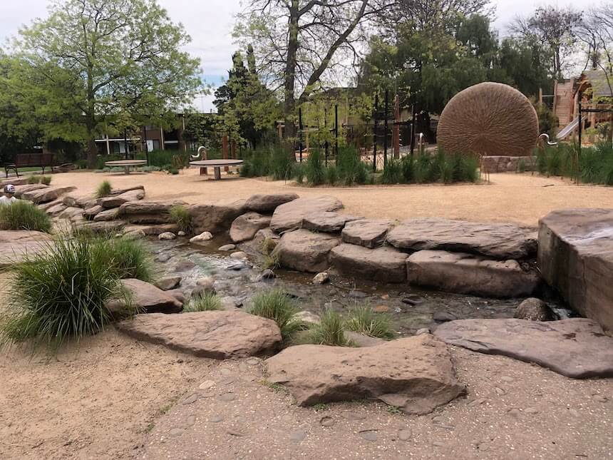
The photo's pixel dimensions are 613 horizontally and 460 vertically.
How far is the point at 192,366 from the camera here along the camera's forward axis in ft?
9.20

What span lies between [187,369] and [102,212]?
6919mm

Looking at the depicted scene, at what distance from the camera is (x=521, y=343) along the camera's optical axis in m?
2.95

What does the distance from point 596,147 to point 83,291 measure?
9978 mm

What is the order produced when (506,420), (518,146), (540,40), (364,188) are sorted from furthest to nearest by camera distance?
(540,40) → (518,146) → (364,188) → (506,420)

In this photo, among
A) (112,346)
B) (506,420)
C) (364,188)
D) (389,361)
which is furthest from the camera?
(364,188)

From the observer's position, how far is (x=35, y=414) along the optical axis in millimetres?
2338

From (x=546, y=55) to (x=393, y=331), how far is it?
90.0ft

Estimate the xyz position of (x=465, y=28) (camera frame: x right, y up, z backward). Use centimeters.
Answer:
(831, 1048, -2525)

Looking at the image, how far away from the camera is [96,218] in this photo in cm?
874

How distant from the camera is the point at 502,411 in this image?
2.21 metres

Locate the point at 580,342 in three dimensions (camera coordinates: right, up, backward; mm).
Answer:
(1653, -679, -2920)

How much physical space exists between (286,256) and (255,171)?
7.47m

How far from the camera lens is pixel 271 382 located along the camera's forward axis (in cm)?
252

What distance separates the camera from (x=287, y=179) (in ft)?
37.9

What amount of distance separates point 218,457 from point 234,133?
14357 millimetres

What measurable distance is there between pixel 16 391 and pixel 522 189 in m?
7.42

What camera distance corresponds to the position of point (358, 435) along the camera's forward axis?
2.05 m

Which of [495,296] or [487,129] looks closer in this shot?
[495,296]

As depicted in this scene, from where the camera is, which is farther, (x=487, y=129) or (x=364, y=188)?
(x=487, y=129)

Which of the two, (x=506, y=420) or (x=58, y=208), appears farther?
(x=58, y=208)

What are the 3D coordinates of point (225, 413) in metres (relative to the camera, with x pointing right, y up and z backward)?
(-0.37, -0.85, -2.24)

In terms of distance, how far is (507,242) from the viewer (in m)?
4.90
